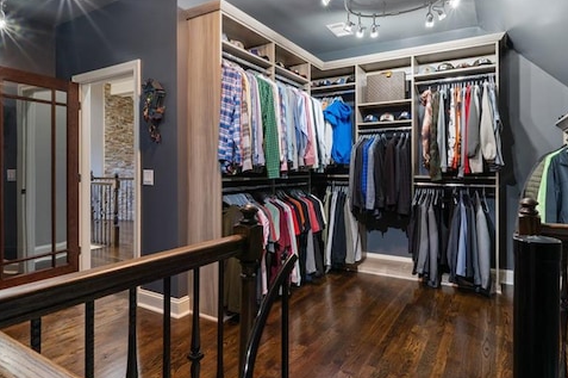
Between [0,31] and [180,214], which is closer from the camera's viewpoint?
[180,214]

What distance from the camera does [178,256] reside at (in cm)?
96

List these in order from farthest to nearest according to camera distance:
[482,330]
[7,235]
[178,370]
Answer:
[7,235], [482,330], [178,370]

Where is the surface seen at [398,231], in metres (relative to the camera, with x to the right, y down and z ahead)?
(1.26, 0.47, 3.89)

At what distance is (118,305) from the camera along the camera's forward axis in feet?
9.97

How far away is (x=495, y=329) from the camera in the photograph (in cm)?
253

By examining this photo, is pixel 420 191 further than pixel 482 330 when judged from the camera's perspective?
Yes

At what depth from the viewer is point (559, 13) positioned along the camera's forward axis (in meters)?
2.29

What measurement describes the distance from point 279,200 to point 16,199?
2.49m

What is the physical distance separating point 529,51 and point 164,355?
3.76 m

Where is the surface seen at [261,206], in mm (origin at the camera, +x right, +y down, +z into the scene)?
(-187, 142, 2904)

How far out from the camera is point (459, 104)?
10.2 feet

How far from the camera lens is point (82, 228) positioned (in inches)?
140

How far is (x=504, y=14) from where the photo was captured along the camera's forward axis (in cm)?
287

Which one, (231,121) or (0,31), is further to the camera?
(0,31)

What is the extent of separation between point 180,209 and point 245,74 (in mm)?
1174

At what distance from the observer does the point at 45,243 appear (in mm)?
3518

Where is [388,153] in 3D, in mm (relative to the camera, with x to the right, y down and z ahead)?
(1034, -358, 3430)

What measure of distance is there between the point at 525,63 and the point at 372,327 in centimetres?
287

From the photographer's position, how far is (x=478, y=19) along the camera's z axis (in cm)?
342

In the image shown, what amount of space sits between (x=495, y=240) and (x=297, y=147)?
1.98m

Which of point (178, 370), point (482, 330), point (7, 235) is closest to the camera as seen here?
point (178, 370)

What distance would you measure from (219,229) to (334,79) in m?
2.35
